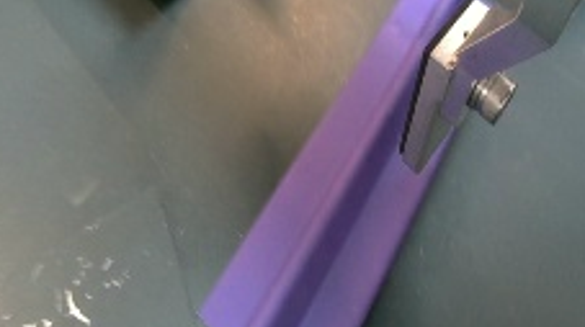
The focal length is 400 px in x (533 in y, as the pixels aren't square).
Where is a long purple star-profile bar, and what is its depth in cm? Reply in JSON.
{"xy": [295, 297], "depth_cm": 11.8}
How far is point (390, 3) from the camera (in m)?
0.219
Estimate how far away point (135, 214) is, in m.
0.169
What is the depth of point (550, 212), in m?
0.166
